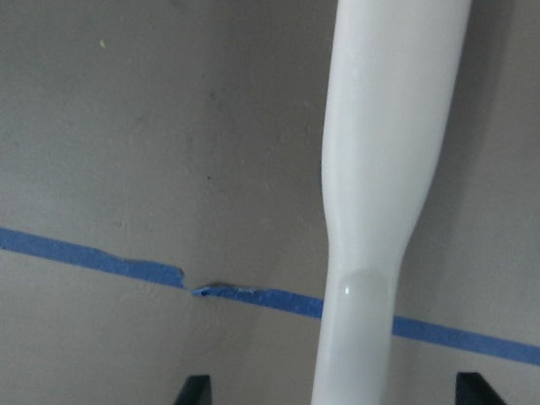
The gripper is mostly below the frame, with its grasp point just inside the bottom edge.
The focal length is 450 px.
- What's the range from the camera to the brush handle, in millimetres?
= 133
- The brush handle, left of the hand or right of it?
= right
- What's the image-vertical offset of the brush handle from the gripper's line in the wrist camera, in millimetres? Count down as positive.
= -115
